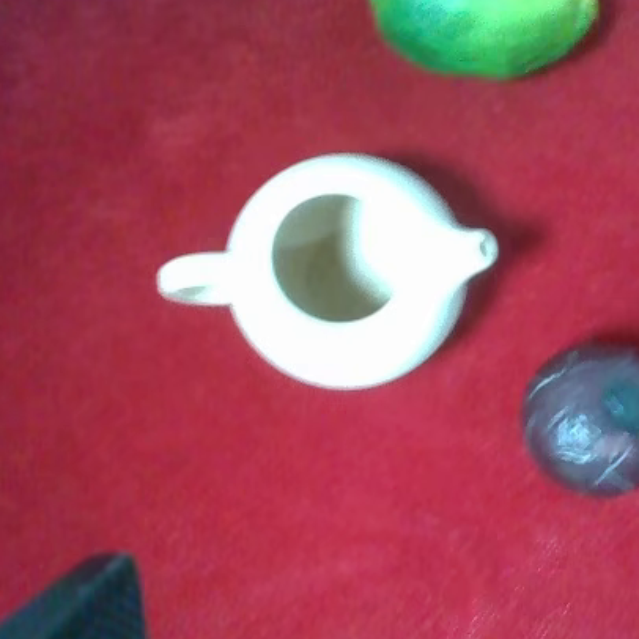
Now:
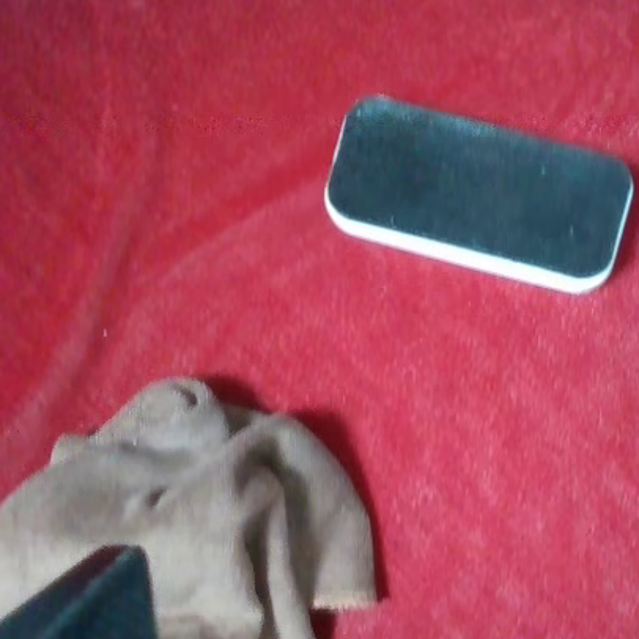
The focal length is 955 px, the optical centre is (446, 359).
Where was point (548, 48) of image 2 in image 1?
[371, 622]
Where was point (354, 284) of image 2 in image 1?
out of view
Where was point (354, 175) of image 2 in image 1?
out of view
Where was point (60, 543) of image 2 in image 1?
out of view
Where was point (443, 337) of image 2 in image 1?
out of view
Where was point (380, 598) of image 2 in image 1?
out of view
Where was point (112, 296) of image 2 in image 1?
out of view
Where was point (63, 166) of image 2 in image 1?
out of view
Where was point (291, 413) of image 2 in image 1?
out of view
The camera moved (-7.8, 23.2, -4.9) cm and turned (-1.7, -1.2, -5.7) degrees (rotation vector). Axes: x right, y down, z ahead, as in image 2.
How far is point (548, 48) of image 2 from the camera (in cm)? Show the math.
In image 1: (371, 622)
Lens distortion: small
Without the rotation = (371, 622) rotated by (1.7, 1.2, 5.7) degrees = (367, 584)
Shift in y = 584 - 48 = 536 px
Pixels from centre = 584 - 359 = 225 px
Depth = (focal length * move down - pixels from centre * move ahead) / shift = (955 * 23.2 - 225 * (-4.9)) / 536 = (22156 - (-1102.5)) / 536 = 23258.5 / 536 = 43.4 cm
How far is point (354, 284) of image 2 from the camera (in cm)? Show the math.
In image 1: out of view, so can't triangulate
Depth by eye: about 43.8 cm
